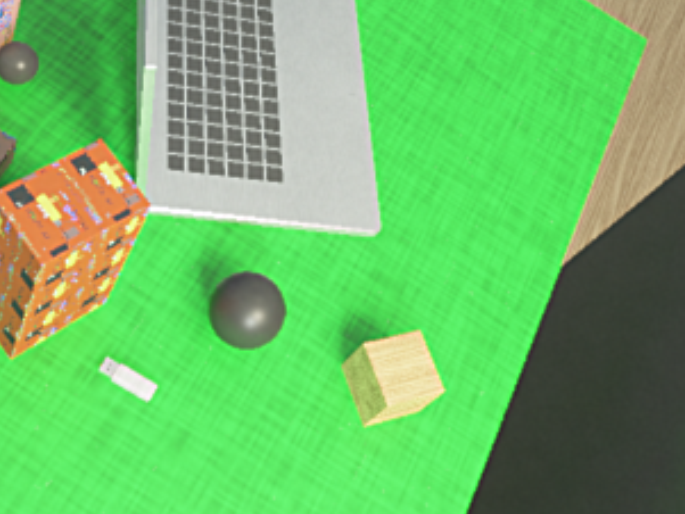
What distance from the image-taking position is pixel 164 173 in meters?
0.990

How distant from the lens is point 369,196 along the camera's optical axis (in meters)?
1.063

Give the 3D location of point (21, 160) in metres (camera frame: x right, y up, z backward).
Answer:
(-0.282, 0.085, -0.957)

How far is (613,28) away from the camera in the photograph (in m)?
1.324

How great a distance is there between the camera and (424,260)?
42.08 inches

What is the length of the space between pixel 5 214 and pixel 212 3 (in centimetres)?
43.5

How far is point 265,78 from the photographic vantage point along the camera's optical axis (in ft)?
3.540

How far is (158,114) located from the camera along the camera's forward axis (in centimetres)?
101.5

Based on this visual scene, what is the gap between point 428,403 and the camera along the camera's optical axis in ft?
3.286

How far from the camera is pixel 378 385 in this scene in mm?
929

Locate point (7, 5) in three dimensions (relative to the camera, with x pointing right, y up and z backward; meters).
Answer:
(-0.287, 0.215, -0.924)

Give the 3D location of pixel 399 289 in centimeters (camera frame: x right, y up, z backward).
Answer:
(5.3, -3.1, -104.3)

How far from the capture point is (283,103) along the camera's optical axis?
107.5 cm
